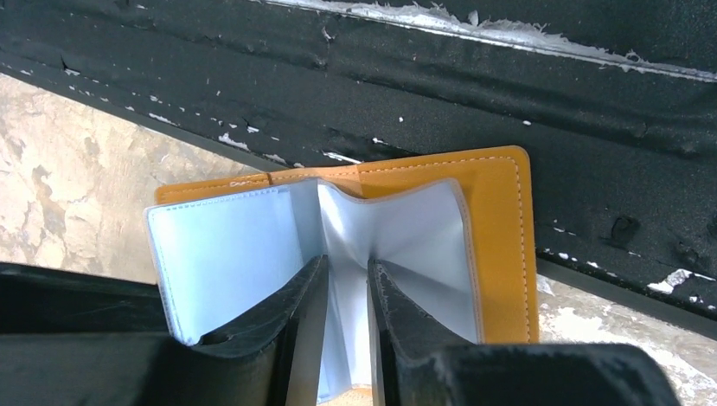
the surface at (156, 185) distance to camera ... 8 inches
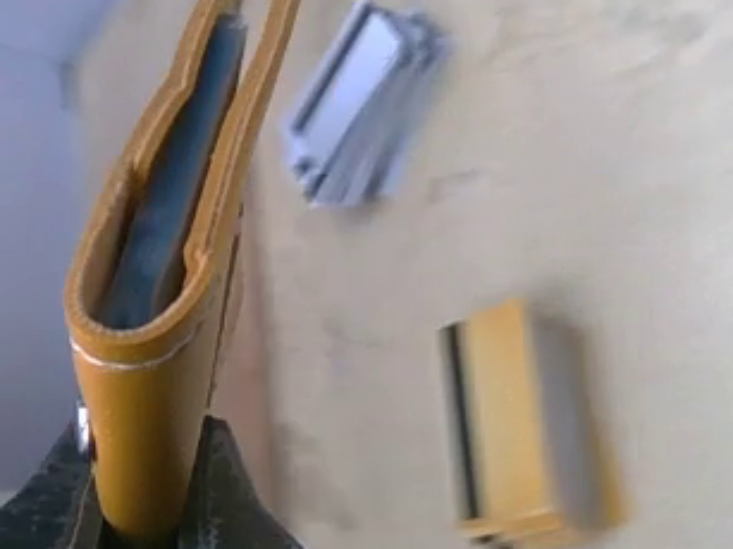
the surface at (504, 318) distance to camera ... 17 inches
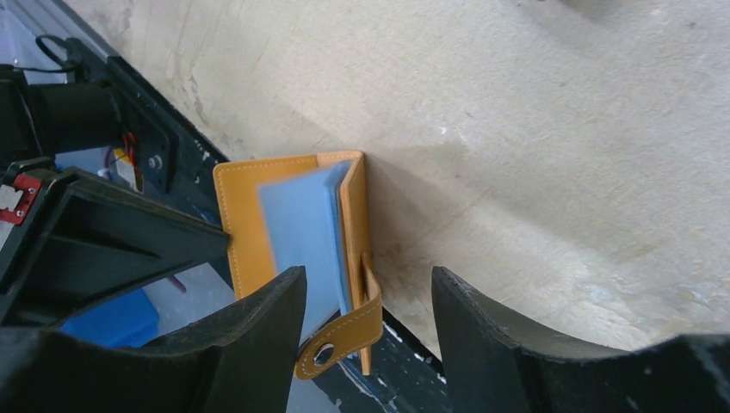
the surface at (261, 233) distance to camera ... 9 inches
